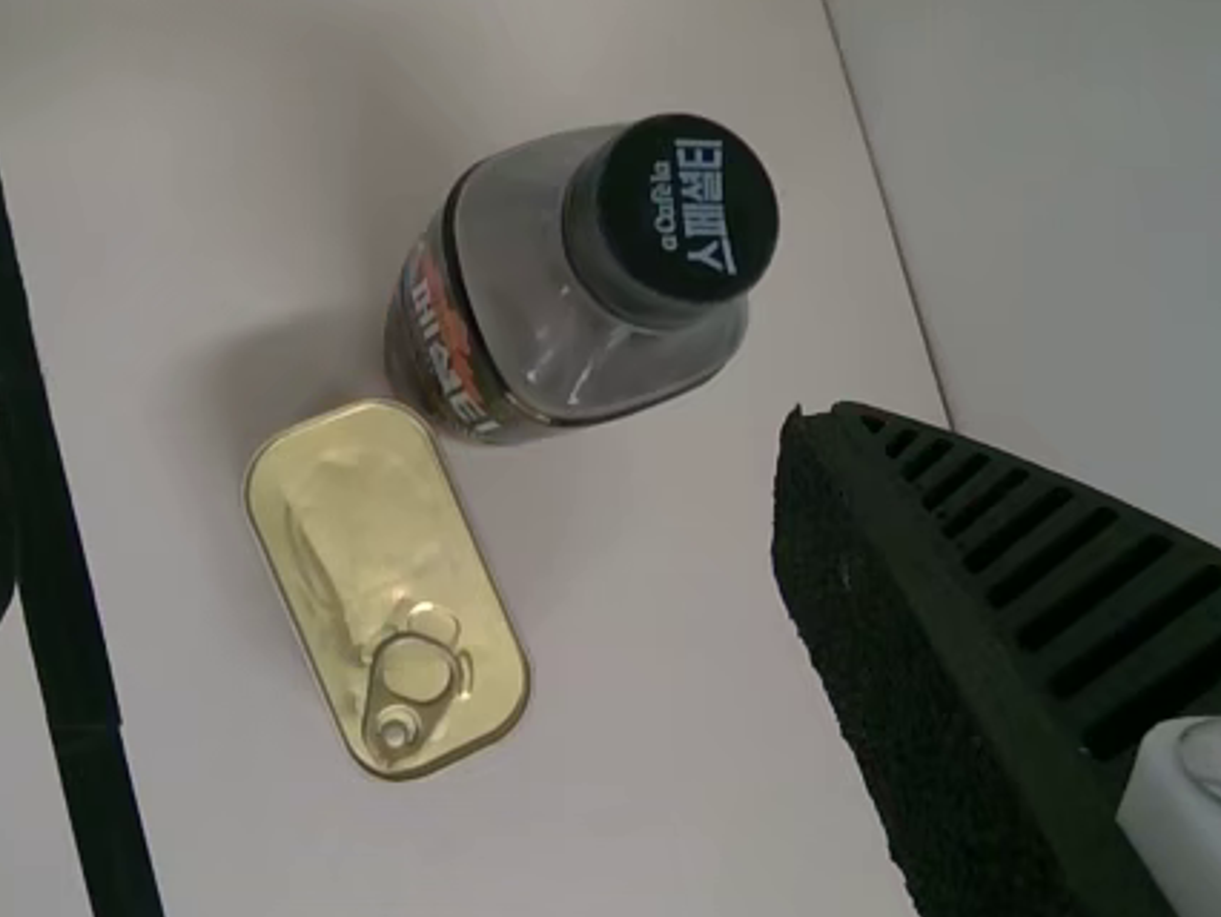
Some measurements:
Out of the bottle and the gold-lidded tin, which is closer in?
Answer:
The bottle.
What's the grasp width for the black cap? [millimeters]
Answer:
I'd estimate 41 mm.
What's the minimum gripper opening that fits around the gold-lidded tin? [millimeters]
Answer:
Roughly 53 mm.
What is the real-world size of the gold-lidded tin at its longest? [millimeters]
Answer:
around 98 mm
